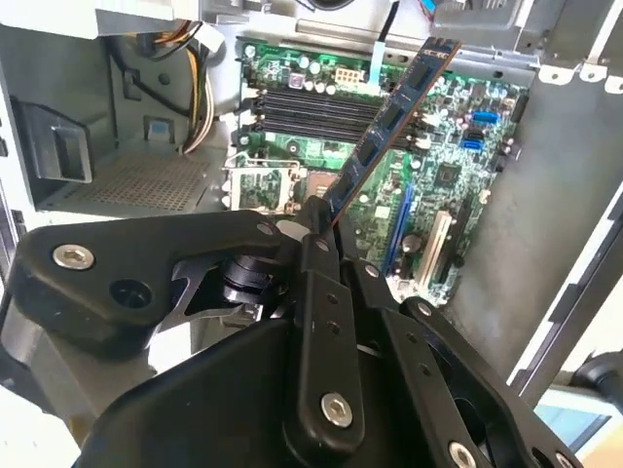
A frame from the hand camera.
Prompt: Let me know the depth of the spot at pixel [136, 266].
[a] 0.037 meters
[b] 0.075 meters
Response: [b]

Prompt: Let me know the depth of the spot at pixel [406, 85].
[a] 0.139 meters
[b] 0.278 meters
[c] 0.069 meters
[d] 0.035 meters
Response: [a]

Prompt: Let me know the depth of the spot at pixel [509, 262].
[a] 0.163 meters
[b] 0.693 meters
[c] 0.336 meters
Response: [c]

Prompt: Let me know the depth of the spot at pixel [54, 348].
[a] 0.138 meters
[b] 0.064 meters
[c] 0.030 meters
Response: [b]

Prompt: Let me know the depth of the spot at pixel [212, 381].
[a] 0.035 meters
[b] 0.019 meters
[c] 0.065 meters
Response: [c]

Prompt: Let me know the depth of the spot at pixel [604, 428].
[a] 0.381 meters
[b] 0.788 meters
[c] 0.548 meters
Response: [c]

